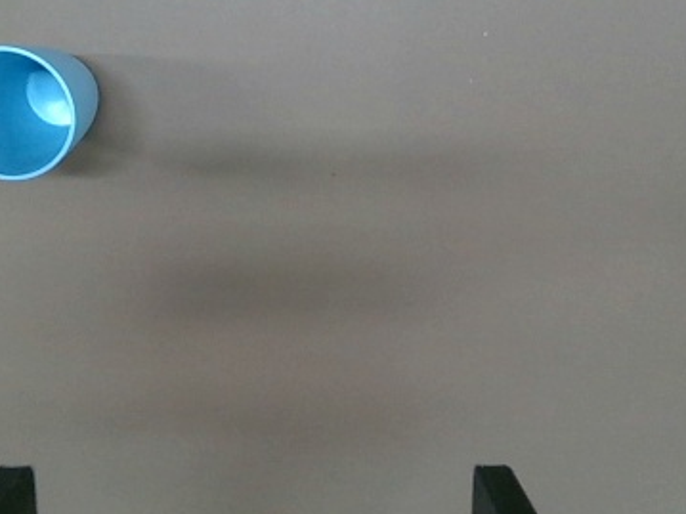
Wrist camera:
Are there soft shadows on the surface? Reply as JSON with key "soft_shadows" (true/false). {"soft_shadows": true}
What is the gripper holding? Nothing
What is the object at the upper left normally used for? It is normally used for holding drinks.
Quick one: depth of the spot at pixel (373, 163)? (in metres) 0.543
